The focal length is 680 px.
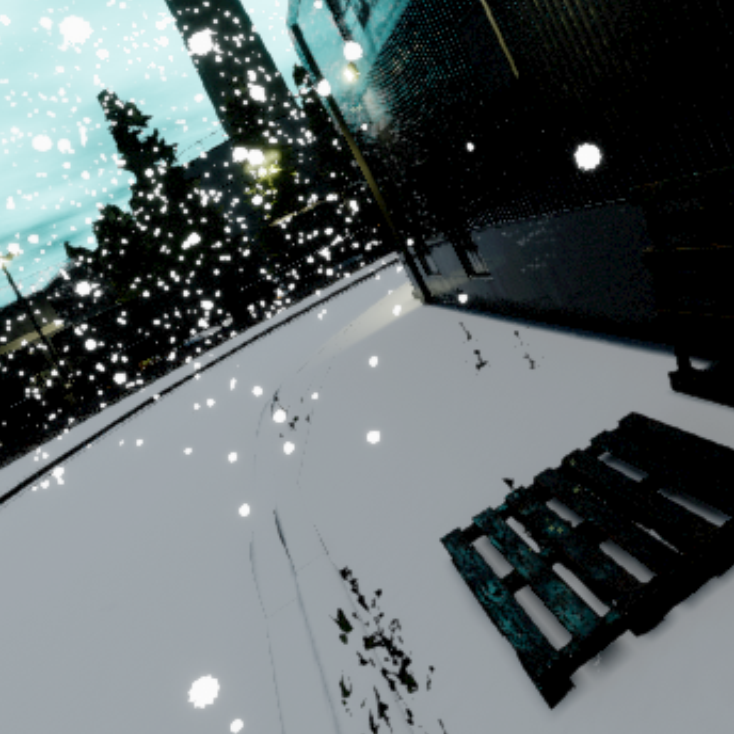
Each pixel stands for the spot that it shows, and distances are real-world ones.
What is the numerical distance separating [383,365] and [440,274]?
3533 mm

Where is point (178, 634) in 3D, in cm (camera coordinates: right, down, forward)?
(-182, 262, 804)

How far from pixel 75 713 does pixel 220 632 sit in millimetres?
1452

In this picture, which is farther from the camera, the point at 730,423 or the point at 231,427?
the point at 231,427

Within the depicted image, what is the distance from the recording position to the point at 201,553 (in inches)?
392

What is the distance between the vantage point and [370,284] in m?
33.2

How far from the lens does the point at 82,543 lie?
13.9 meters

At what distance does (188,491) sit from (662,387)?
9289mm

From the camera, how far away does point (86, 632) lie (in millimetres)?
9545

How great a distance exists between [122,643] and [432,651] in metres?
4.97

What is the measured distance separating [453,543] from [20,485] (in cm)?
2153

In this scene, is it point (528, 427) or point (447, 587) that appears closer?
point (447, 587)

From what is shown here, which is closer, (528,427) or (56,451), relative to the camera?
(528,427)

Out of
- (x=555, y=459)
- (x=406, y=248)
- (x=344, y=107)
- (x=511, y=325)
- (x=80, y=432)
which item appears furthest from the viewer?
(x=80, y=432)

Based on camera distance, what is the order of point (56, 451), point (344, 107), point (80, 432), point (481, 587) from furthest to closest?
1. point (80, 432)
2. point (56, 451)
3. point (344, 107)
4. point (481, 587)

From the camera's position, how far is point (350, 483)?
859cm

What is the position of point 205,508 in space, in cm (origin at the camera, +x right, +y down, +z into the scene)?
(-237, 207, 1180)

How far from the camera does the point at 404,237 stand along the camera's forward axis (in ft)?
55.8

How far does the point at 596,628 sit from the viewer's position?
3.84 m

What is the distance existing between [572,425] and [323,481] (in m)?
3.61

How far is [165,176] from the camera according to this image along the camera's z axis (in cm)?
5471

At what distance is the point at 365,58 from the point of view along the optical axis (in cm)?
1222

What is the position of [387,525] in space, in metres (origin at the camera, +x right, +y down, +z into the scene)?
(0.25, 1.45, 6.96)
